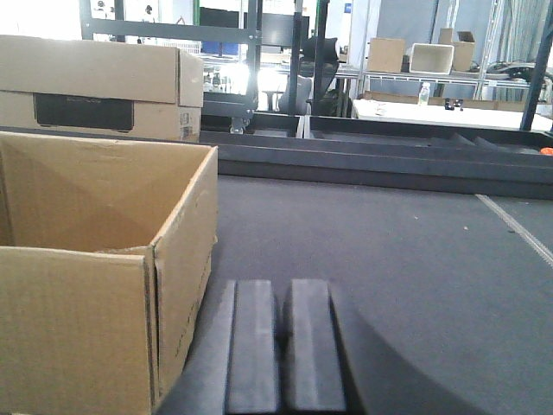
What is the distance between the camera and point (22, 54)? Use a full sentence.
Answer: As far as I can tell, point (22, 54) is 107.7 centimetres from the camera.
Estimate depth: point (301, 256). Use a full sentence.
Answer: In this image, the depth of point (301, 256) is roughly 71.7 centimetres.
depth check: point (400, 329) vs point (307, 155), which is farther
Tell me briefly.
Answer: For point (400, 329) versus point (307, 155), the deeper object is point (307, 155).
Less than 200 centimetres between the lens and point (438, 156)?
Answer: yes
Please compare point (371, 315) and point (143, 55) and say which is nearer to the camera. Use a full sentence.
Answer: Between point (371, 315) and point (143, 55), the lens is nearest to point (371, 315).
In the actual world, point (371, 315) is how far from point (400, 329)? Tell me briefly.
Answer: distance from point (371, 315) to point (400, 329) is roughly 4.1 centimetres
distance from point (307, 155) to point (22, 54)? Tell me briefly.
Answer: Point (307, 155) and point (22, 54) are 75.6 centimetres apart.
